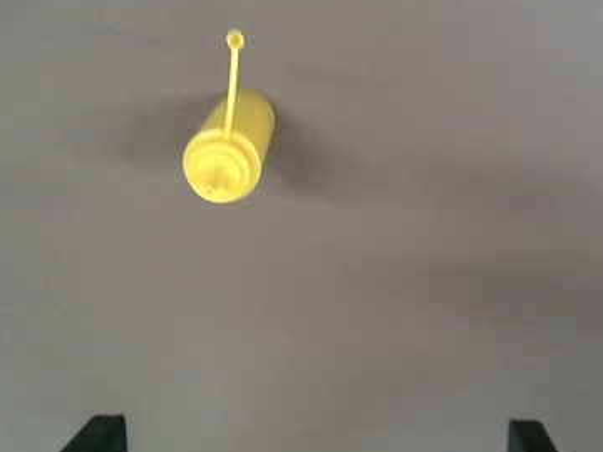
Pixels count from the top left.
Q: From the camera, how far is the surface at (84, 184)? Use centimeters. Number only.
A: 56.0
Q: closer one? the surface at (161, 56) / the surface at (518, 362)
A: surface at (161, 56)
Q: So how far away from us is the surface at (148, 377) in this picture? Use centimeters. Number only.
A: 62.9
Q: How far away from the viewer does the surface at (386, 186) sit? Use centimeters. Number only.
A: 55.4
Q: Is the surface at (523, 82) in front of the surface at (51, 392), as seen from the camera?
A: yes
Q: Find the distance between the surface at (386, 186) and the surface at (51, 392). Use centimeters. Number only.
A: 36.8
